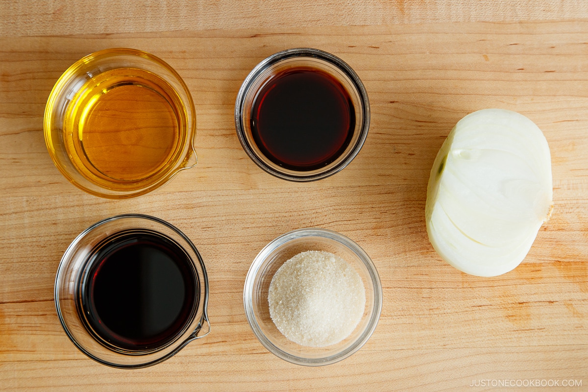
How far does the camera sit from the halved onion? 26.3cm
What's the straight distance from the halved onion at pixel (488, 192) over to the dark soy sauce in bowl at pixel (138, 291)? 19.2cm
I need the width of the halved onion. 8.7cm
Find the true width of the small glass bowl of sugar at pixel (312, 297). 7.5cm
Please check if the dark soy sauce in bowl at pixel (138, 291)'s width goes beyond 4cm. yes
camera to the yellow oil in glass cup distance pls 27.7cm
